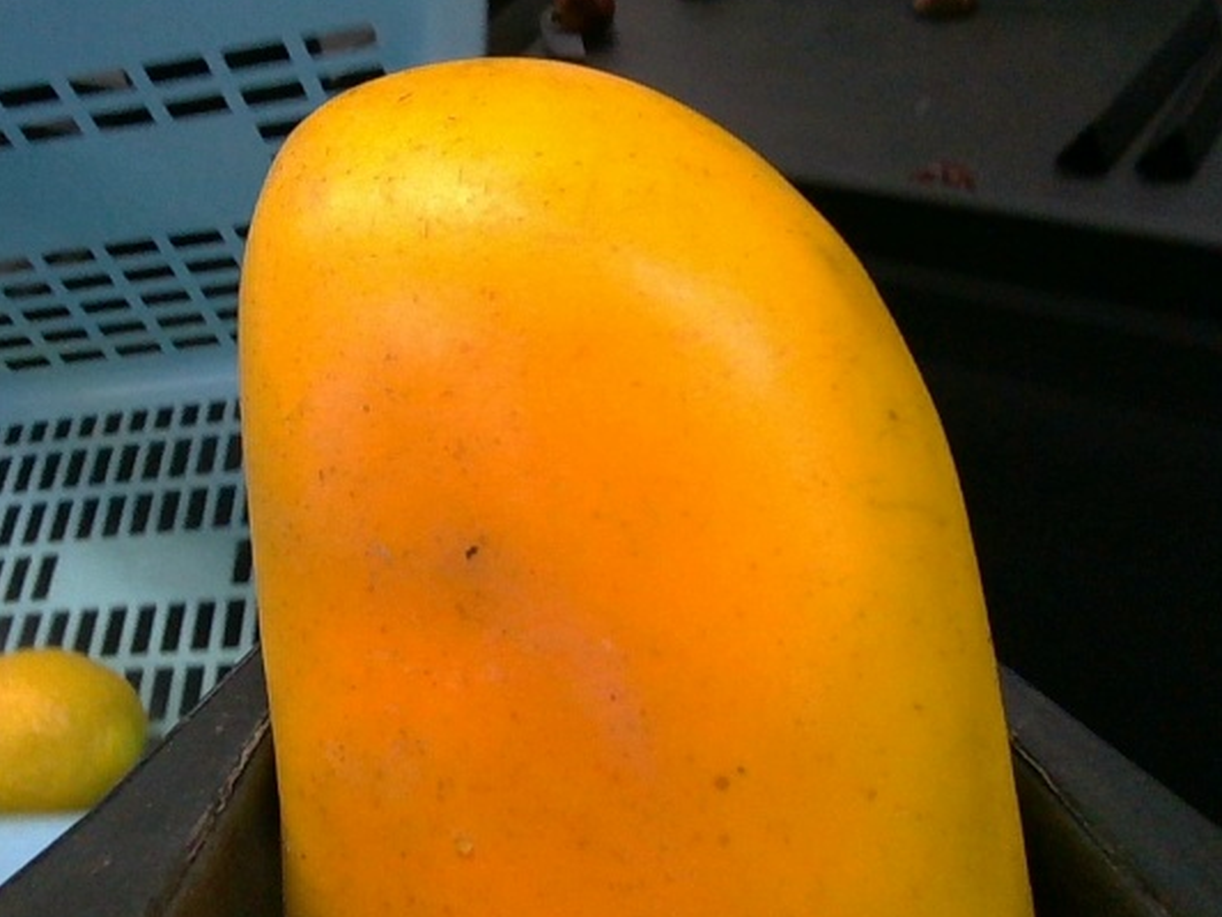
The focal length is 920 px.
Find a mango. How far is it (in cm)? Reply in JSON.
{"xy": [616, 504], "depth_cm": 6.2}
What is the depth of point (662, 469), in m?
0.062
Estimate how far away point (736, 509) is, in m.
0.062
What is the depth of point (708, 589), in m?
0.061
